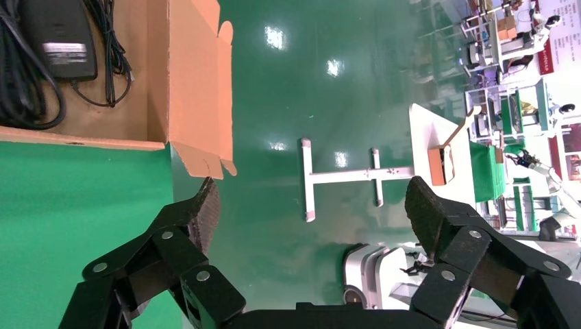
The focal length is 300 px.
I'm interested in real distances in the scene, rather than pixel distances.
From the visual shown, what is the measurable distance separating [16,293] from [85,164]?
0.14m

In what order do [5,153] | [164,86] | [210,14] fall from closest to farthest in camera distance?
[5,153] → [164,86] → [210,14]

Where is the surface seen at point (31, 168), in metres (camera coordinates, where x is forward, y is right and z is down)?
(0.312, -0.276, 0.000)

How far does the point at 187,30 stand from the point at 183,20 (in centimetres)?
1.5

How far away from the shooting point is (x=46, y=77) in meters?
0.30

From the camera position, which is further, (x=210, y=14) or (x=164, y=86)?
(x=210, y=14)

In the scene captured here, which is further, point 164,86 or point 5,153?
point 164,86

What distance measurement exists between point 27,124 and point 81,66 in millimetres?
80

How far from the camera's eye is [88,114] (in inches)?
13.98

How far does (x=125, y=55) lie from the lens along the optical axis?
393 mm

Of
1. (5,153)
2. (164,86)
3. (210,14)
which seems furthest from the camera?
(210,14)

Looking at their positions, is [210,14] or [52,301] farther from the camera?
[210,14]

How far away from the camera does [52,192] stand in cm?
32.5

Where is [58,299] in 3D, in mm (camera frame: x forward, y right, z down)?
(323, -255, 143)

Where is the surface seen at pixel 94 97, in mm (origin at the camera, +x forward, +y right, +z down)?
(360, -241, -85)

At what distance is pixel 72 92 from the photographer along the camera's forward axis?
34.2 cm

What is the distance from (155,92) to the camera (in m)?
0.40

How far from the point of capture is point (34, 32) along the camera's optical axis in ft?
0.96

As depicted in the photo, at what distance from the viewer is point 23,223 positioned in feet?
1.00

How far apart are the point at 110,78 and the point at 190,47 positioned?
0.13 m

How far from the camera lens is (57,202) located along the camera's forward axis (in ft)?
1.07

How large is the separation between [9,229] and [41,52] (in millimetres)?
181

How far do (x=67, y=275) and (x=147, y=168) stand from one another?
15.1 cm
